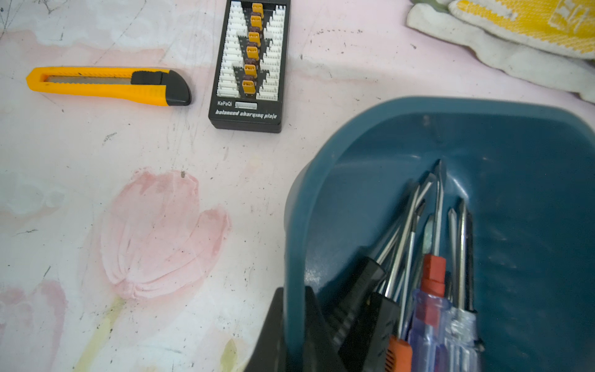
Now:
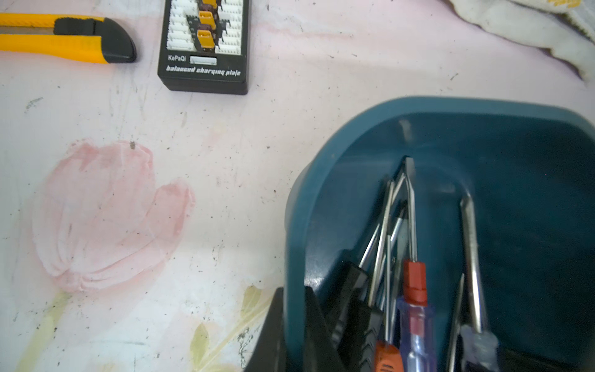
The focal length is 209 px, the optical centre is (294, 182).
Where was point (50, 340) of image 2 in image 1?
[106, 340]
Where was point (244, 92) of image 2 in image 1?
[278, 131]
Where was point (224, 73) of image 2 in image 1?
[263, 116]
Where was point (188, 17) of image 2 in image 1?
[235, 68]
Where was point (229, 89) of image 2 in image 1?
[265, 128]
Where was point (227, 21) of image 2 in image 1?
[267, 72]
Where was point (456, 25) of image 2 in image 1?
[478, 69]
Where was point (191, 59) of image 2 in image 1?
[236, 104]
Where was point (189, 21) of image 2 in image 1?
[235, 72]
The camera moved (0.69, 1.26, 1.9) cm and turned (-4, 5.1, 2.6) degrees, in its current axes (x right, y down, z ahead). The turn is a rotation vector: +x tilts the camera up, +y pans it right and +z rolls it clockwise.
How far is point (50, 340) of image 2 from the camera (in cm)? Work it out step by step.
Same point in image 1: (106, 340)
Lens distortion: small, but non-square pixels can throw off triangulation
Estimated depth ≈ 14.4 cm
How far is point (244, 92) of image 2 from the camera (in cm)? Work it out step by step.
Same point in image 1: (278, 131)
Lens distortion: small, but non-square pixels can throw off triangulation
Estimated depth ≈ 17.7 cm
